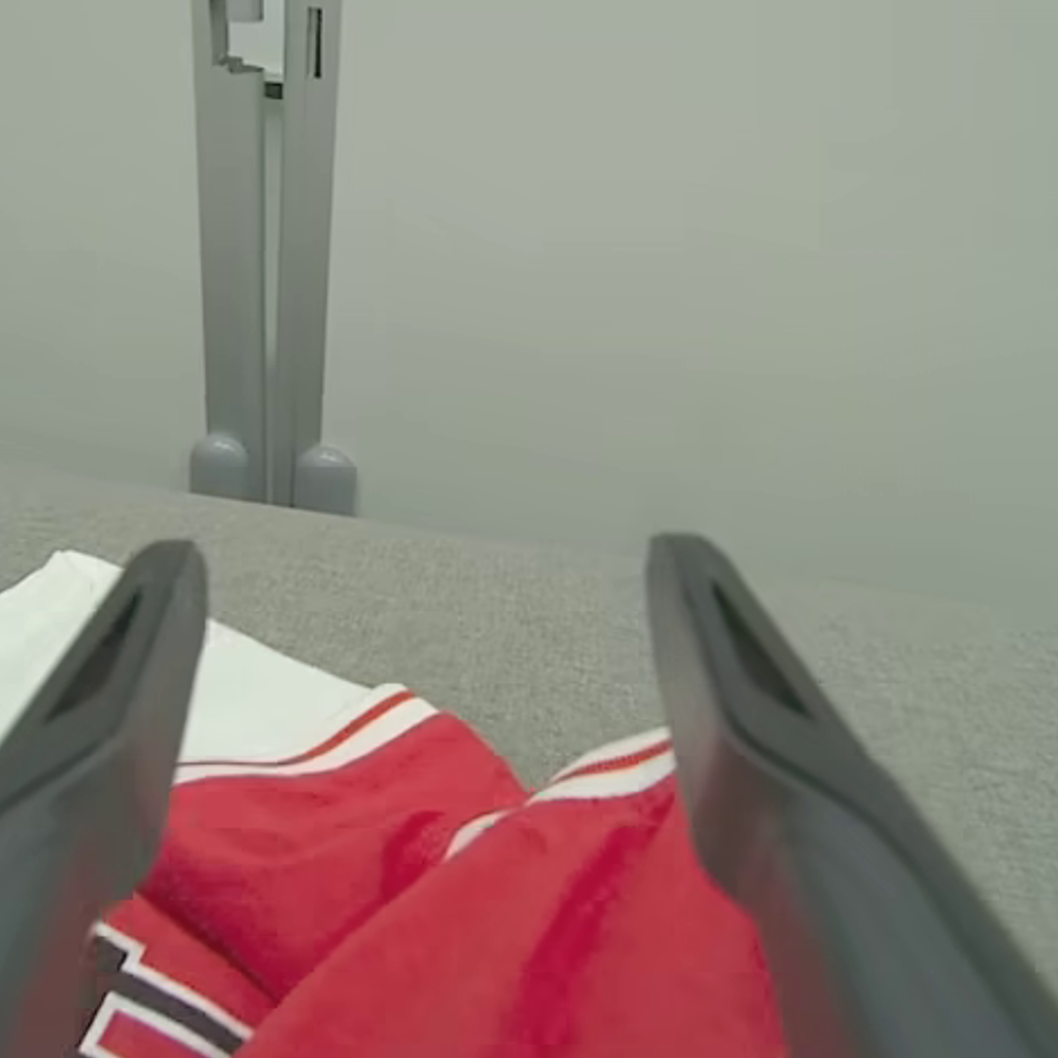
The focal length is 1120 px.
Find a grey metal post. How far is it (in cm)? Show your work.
Position in the image: (269, 122)
Edge pixels: (195, 94), (337, 94)
Size in the image = 337 - 195 = 142 px
Actual size ~ 8.1 cm
Depth = focal length * actual size / size in the image = 1120 * 8.1 / 142 = 63.9 cm
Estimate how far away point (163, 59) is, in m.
0.620
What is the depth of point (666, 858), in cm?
19.0
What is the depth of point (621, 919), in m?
0.185
